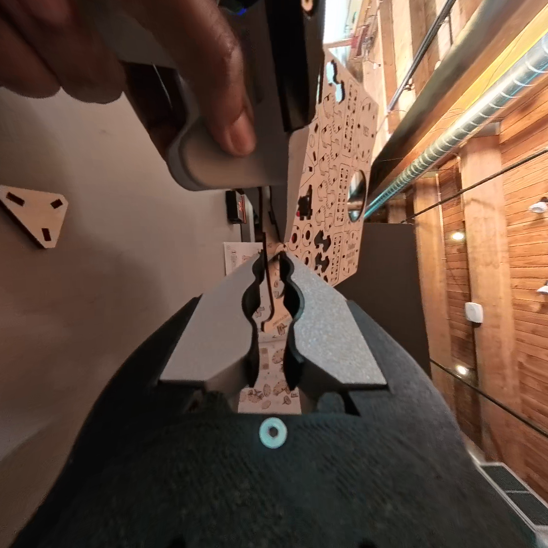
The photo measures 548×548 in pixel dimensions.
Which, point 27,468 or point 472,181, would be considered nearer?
point 27,468

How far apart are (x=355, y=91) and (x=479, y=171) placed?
3.902 meters

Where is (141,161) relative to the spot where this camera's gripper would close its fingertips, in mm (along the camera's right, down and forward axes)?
(-108, -77, 34)

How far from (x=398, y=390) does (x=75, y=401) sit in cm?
15.4

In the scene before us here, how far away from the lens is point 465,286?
12.019 feet

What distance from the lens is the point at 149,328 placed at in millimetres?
185

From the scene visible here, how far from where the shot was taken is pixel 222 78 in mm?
73

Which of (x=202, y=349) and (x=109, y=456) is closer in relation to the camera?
(x=109, y=456)

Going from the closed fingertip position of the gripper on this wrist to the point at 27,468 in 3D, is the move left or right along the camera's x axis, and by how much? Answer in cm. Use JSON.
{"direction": "left", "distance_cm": 10.6}

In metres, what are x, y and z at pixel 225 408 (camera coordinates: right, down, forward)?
(-0.012, 0.034, 0.057)

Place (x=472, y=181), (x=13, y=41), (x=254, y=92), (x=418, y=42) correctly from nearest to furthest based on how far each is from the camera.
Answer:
(x=13, y=41) → (x=254, y=92) → (x=472, y=181) → (x=418, y=42)

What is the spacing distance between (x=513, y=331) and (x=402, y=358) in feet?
13.527

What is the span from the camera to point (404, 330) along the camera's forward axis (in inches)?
20.11

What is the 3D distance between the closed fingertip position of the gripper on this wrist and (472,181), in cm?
396.2

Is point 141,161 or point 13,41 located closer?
point 13,41

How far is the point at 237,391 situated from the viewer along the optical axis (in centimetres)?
7.4

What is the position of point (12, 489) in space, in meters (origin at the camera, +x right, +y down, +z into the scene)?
(-0.106, 0.088, 0.093)

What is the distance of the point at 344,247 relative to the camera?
0.238 metres

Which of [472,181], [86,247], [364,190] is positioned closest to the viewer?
[86,247]

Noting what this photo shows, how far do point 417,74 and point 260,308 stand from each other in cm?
584.9

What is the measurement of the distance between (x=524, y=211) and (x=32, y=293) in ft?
13.127

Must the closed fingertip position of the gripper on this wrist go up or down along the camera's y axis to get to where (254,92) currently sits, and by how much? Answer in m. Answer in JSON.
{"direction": "up", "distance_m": 0.059}

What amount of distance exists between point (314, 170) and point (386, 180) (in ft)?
18.335

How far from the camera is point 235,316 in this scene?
8.5 centimetres

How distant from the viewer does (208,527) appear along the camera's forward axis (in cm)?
3.8

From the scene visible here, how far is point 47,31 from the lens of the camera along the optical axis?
0.061m

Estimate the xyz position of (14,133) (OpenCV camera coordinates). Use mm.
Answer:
(-115, -63, 102)
